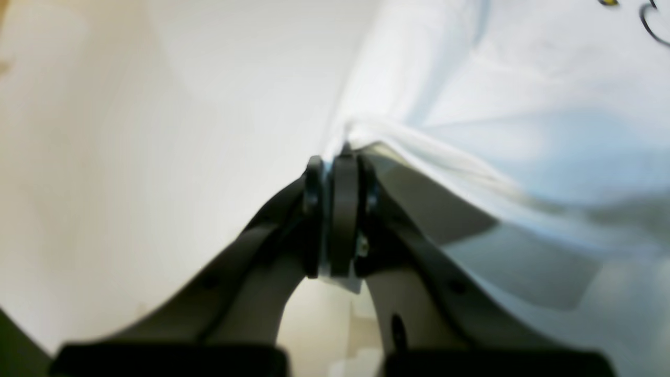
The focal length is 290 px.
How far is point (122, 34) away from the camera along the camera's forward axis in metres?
0.228

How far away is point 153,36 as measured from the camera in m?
0.221

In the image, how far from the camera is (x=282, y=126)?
0.183 metres

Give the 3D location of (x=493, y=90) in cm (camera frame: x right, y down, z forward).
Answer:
(7.8, -5.1, 14.4)

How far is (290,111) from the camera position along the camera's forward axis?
0.601 ft

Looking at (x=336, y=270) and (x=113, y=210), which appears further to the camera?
(x=113, y=210)

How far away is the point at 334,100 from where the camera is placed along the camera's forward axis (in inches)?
6.97

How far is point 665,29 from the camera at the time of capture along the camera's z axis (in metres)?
0.141

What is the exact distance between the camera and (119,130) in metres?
0.210

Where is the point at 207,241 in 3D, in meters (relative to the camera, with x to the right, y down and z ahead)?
(-0.084, 0.031, 0.179)

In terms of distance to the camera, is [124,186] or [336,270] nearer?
[336,270]

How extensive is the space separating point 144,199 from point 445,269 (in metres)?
0.203

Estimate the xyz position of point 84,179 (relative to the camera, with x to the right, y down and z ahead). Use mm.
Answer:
(-189, -9, 208)

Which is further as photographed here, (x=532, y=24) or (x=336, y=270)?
(x=532, y=24)

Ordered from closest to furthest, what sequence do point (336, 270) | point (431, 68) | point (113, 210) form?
point (336, 270)
point (431, 68)
point (113, 210)

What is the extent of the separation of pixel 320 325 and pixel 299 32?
0.609ft

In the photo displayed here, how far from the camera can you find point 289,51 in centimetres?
19.2

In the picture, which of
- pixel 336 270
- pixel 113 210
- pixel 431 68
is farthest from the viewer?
pixel 113 210

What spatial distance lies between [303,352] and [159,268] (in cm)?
10.7

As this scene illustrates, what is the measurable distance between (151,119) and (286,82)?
10.5 cm

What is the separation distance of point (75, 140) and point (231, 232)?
158mm

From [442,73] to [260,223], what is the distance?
0.118m

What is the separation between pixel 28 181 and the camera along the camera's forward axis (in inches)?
8.63
